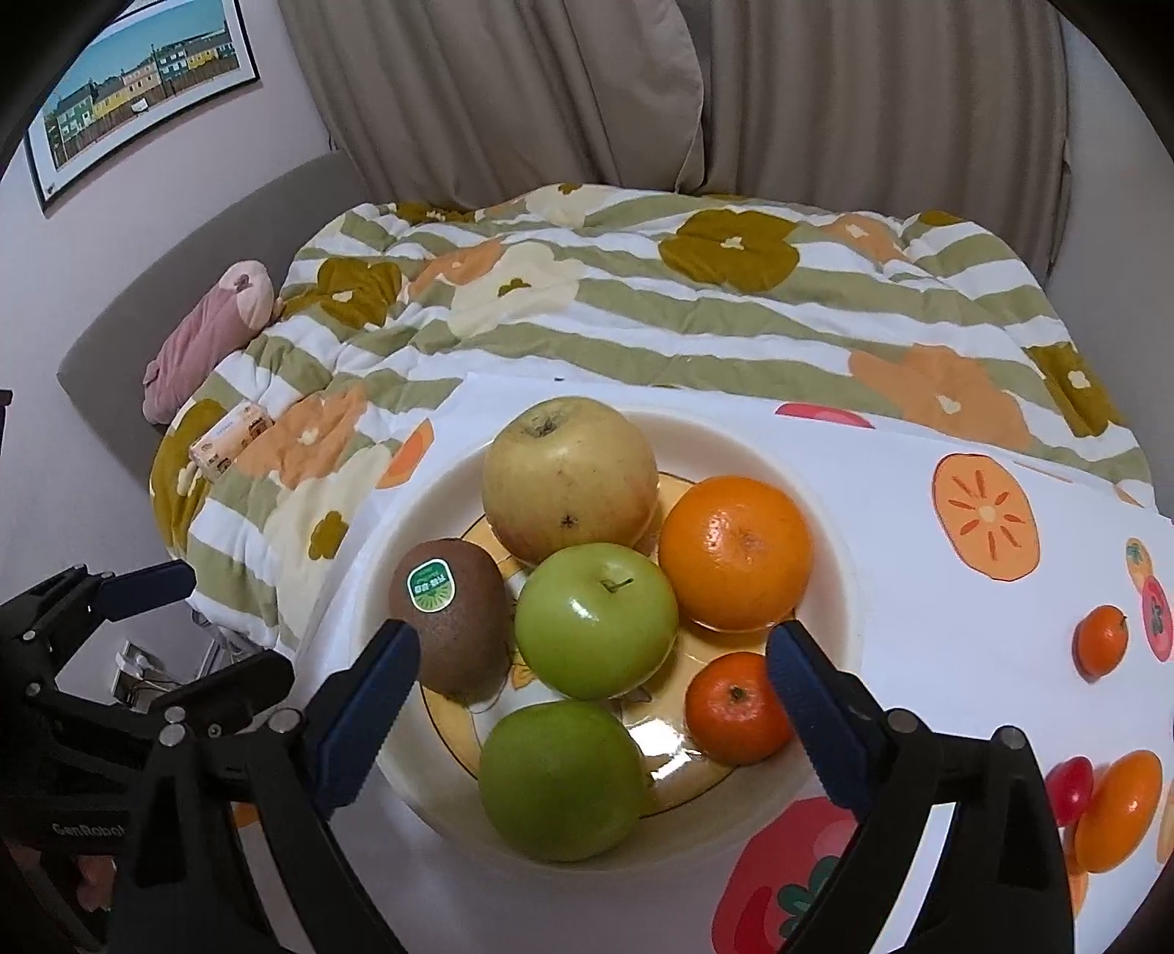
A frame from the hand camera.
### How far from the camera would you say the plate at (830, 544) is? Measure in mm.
Depth: 151 millimeters.

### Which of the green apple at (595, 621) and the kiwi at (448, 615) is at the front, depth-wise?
The green apple is nearer the lens.

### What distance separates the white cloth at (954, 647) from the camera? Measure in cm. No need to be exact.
It's roughly 14 centimeters from the lens.

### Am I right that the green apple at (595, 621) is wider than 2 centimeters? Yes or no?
yes

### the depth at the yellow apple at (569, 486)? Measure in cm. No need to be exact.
The yellow apple at (569, 486) sits about 15 centimeters away.

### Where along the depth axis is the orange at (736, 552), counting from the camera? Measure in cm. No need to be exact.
The camera is 14 centimeters from the orange at (736, 552).

